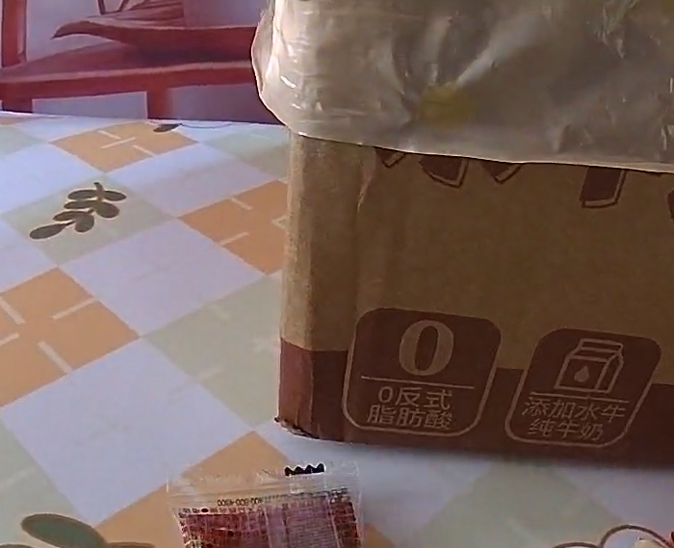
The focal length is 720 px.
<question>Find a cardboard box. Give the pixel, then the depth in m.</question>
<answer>(627, 329), 0.17 metres</answer>
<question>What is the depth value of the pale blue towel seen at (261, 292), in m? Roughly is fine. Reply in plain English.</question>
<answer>I don't see the pale blue towel anywhere in the frame.</answer>
